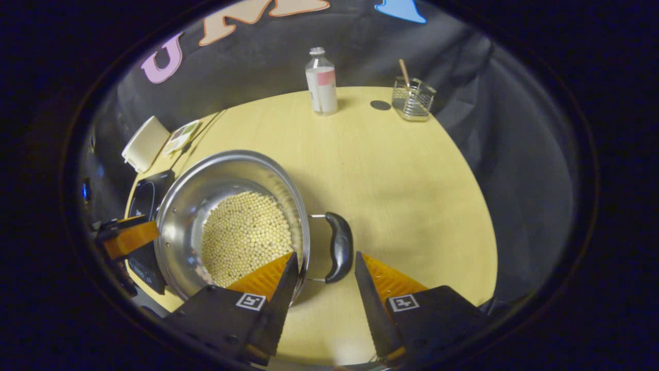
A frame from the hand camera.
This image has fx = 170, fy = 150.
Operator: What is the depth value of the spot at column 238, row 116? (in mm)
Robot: approximately 417mm
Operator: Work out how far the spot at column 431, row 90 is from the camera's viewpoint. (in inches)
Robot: approximately 10.6in
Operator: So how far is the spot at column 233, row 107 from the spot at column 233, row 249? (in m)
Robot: approximately 0.540m
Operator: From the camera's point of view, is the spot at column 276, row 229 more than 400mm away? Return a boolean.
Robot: false
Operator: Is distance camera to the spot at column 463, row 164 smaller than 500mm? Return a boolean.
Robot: true
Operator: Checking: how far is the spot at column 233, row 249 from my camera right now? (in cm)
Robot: approximately 22.0cm
